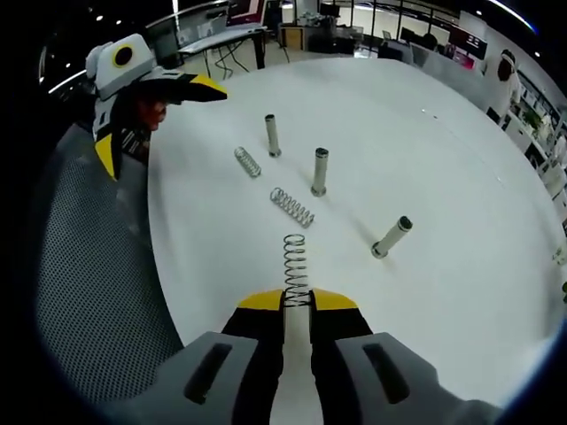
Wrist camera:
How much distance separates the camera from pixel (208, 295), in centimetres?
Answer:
15.1 cm
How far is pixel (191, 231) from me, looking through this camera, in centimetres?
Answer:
18.8 cm
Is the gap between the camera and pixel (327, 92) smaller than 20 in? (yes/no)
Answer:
yes
